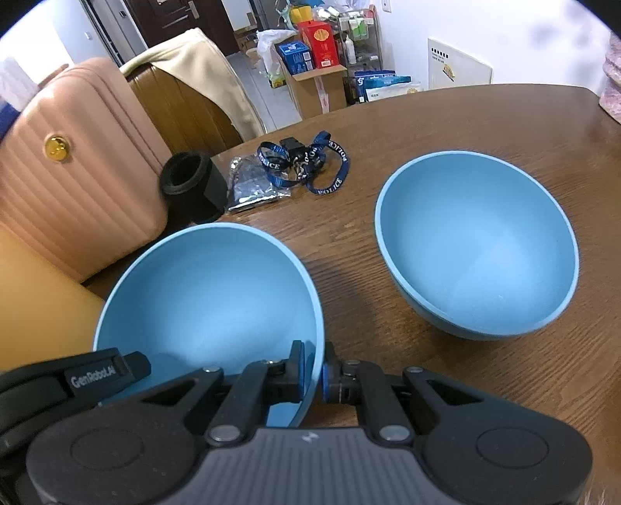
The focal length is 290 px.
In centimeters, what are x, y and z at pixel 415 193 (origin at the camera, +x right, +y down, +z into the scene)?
(7.9, -6.7, 20.4)

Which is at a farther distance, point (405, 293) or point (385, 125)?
point (385, 125)

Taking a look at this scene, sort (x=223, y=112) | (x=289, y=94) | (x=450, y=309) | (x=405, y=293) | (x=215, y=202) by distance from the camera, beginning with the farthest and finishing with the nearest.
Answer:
1. (x=289, y=94)
2. (x=223, y=112)
3. (x=215, y=202)
4. (x=450, y=309)
5. (x=405, y=293)

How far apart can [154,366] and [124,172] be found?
189mm

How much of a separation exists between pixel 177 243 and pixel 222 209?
15.8 centimetres

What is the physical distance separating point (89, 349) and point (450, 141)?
46.9 centimetres

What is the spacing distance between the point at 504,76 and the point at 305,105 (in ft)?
3.911

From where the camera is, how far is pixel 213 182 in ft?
0.938

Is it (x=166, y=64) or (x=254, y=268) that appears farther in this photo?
(x=166, y=64)

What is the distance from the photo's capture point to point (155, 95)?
0.364m

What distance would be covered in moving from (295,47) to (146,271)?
5.730 feet

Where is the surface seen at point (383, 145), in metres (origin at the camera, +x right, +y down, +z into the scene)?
(0.085, -0.161, 0.313)

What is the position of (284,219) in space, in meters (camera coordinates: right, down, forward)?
(-0.028, -0.062, 0.287)

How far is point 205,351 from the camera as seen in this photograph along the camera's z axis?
0.606 ft

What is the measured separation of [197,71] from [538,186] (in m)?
0.488

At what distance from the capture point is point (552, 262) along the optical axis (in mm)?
154

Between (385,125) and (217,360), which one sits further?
(385,125)

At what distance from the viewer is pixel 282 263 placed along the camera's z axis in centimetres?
14.9

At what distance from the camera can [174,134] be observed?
1.413 ft

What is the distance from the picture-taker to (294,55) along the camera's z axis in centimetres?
124.4

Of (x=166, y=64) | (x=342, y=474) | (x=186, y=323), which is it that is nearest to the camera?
(x=342, y=474)

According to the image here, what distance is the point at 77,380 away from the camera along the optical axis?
7.4 cm

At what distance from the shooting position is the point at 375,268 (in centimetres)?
23.9
